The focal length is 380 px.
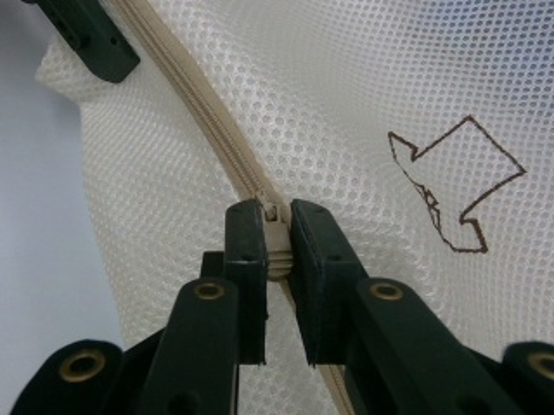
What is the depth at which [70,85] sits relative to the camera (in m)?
0.153

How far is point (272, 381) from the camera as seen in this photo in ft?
0.326

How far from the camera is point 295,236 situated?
89mm

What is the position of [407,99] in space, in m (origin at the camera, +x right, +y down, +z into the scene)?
(0.063, -0.053, 0.189)

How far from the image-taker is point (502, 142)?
18.0cm

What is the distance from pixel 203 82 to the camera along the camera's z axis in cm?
10.2

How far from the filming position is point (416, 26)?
0.197 metres

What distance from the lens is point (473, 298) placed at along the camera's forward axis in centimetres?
16.0

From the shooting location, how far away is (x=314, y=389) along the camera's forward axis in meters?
0.099

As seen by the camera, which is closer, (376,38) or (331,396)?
(331,396)

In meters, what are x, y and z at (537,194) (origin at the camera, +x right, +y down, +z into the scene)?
(0.111, -0.006, 0.172)

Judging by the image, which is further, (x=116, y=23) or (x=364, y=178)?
(x=116, y=23)

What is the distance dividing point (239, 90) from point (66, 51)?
0.095 m

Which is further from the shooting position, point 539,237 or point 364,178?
point 539,237

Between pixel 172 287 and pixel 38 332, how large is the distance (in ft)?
0.278

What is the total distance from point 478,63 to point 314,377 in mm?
171

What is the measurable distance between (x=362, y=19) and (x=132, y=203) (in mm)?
154

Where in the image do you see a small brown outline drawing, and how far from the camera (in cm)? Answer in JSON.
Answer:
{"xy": [457, 182], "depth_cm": 17.8}
